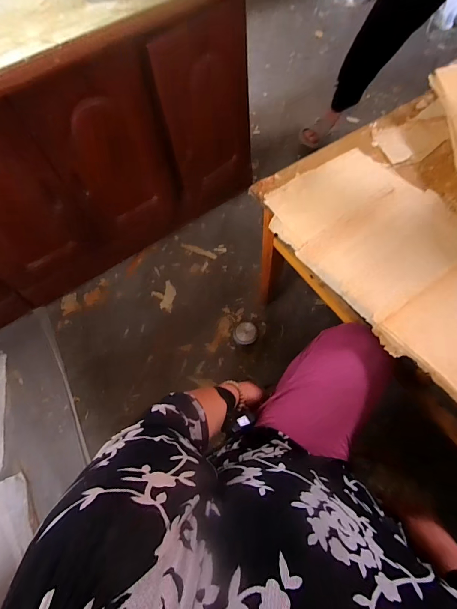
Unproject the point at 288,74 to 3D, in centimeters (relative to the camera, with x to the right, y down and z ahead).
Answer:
(32.2, -123.2, 173.9)

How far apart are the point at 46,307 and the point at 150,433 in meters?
0.983

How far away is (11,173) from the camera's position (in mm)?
803

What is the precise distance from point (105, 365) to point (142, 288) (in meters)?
0.301

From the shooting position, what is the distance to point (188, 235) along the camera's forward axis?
1308mm

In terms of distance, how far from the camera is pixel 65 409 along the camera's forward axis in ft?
3.294

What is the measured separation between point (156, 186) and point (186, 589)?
109.4 cm

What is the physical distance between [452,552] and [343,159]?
728mm

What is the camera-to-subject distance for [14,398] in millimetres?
1027

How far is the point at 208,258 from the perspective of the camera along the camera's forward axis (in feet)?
3.969

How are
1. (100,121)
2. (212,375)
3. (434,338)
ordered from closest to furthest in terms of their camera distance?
(434,338)
(100,121)
(212,375)

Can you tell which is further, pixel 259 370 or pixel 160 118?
pixel 259 370

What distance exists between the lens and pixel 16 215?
0.879m

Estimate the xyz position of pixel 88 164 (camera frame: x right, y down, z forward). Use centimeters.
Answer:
(-39.3, -39.3, 91.1)

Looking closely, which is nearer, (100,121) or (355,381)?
(355,381)

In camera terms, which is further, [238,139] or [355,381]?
[238,139]

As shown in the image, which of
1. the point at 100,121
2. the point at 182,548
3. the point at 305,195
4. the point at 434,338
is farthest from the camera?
the point at 100,121

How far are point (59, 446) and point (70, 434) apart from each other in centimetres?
4.1

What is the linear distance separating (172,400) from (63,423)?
0.691 m

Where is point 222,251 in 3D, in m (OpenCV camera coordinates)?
(-0.024, -0.201, 1.234)

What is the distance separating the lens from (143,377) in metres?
1.032

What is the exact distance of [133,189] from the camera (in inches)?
41.50

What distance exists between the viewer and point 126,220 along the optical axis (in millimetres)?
1135
